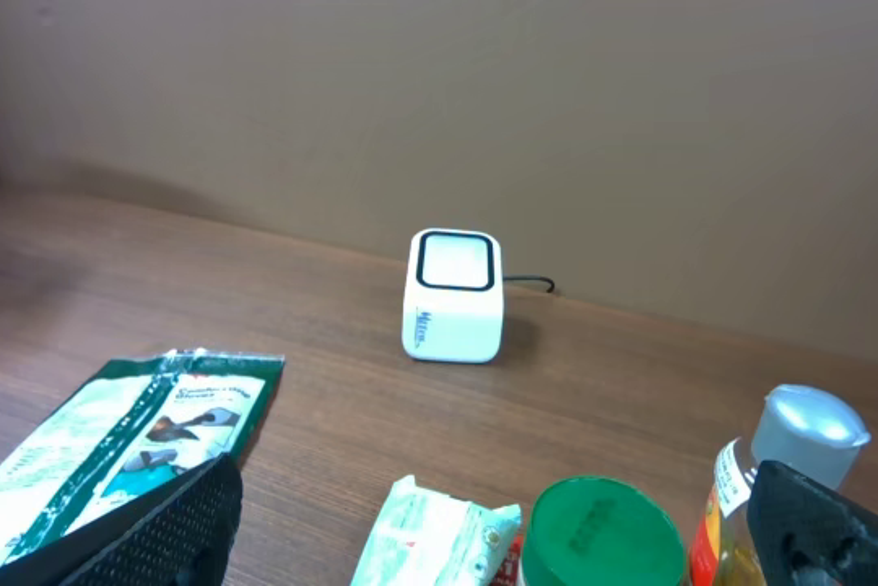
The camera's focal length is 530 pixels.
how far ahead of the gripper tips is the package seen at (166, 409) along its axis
Approx. 219 millimetres
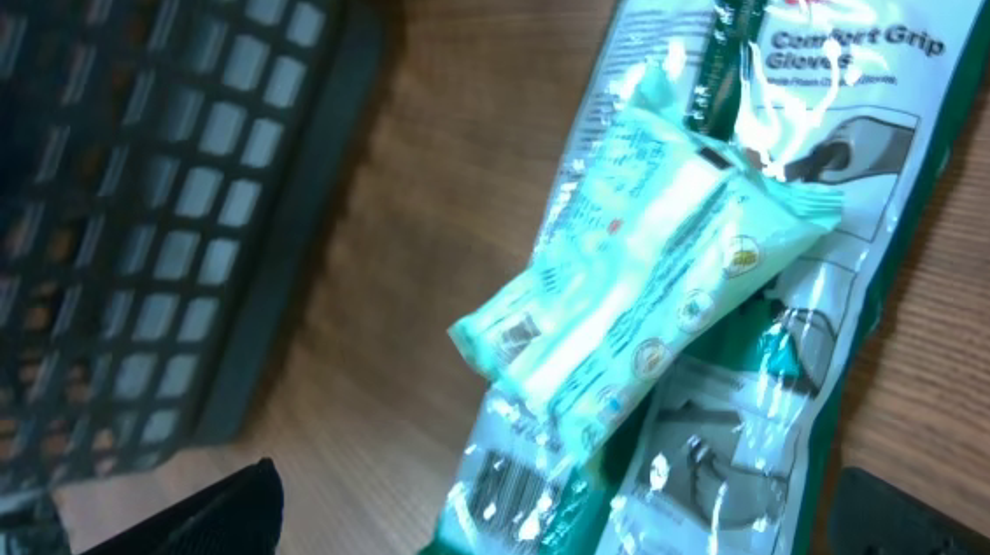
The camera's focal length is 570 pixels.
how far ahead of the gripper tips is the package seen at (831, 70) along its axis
Approx. 113 millimetres
